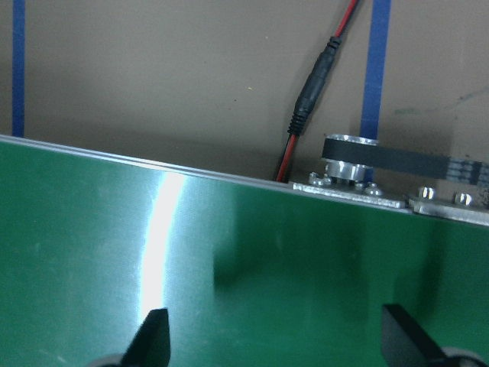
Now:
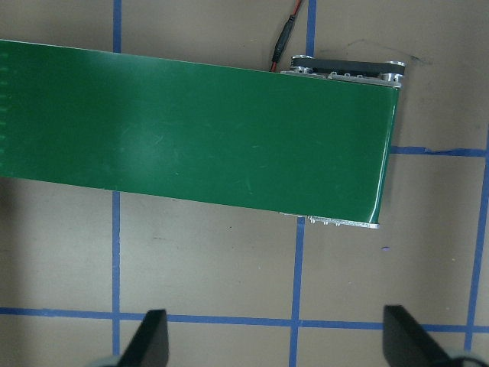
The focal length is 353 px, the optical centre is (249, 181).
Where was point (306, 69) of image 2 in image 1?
[353, 168]
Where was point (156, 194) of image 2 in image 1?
out of view
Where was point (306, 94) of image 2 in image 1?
[351, 244]
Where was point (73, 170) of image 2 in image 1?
out of view
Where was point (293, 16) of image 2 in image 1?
[337, 39]
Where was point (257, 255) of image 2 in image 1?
out of view
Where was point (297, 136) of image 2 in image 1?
[326, 341]
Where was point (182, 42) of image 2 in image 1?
[122, 93]
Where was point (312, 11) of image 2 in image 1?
[380, 28]
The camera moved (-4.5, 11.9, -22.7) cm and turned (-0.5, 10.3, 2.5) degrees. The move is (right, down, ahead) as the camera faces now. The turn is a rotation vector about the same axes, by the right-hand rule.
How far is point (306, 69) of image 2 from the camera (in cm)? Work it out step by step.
Same point in image 1: (353, 168)
Lens distortion: small
With the camera's turn undone = (353, 168) rotated by (0.5, -10.3, -2.5) degrees = (286, 162)
Shift in y = 162 − 69 = 93 px
Pixels from centre = 162 − 181 = -19 px
Depth = (focal length × move down − pixels from centre × move ahead) ÷ shift = (353 × 11.9 − (-19) × (-22.7)) ÷ 93 = (4200.7 − 431.3) ÷ 93 = 3769.4 ÷ 93 = 40.5 cm
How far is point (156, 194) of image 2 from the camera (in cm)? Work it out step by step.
Same point in image 1: out of view, so can't triangulate
Depth by eye ≈ 39.7 cm
